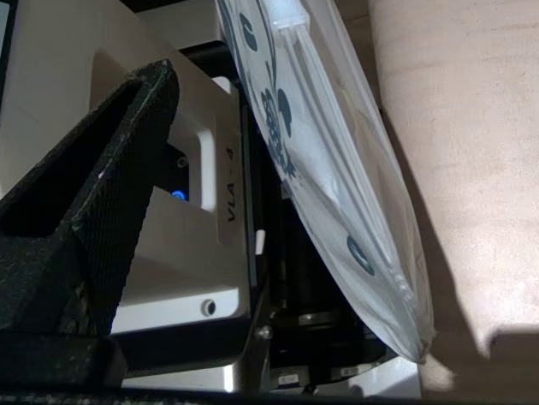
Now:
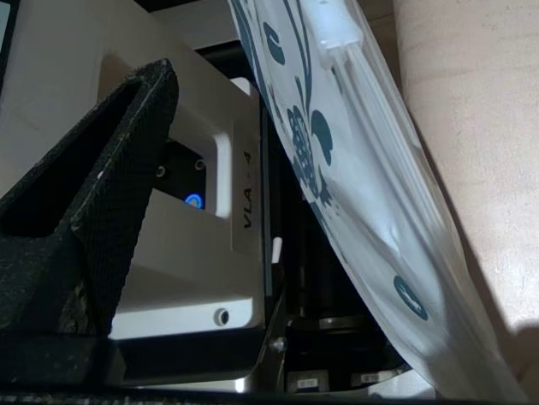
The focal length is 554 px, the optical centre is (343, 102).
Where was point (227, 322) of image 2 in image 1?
[213, 312]
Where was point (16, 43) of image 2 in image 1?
[16, 41]
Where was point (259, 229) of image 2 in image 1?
[242, 222]
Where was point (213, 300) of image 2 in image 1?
[200, 291]
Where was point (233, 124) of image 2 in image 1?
[215, 121]
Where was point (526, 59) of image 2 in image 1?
[493, 51]
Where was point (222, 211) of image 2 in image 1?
[207, 204]
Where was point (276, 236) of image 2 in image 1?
[259, 229]
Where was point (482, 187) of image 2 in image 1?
[456, 169]
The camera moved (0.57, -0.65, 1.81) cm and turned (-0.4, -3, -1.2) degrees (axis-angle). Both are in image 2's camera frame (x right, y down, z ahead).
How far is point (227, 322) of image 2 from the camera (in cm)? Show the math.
In image 1: (213, 312)
Lens distortion: small
Without the rotation = (213, 312) rotated by (0.4, 3, 1.2) degrees = (239, 303)
Parallax in y = 303 - 322 = -19 px
Pixels from centre = 303 - 102 = 201 px
Depth = (focal length × move down - pixels from centre × move ahead) / parallax = (554 × (-0.65) - 201 × 1.81) / (-19) = (-360.1 - 363.81) / (-19) = -723.91 / (-19) = 38.1 cm
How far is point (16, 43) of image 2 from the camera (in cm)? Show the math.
In image 1: (16, 41)
Lens distortion: small
Without the rotation = (16, 41) rotated by (0.4, 3, 1.2) degrees = (55, 33)
Parallax in x = 55 - 16 = 39 px
Pixels from centre = 55 - 343 = -288 px
Depth = (focal length × move right - pixels from centre × move ahead) / parallax = (554 × 0.57 - (-288) × 1.81) / 39 = (315.78 - (-521.28)) / 39 = 837.06 / 39 = 21.5 cm
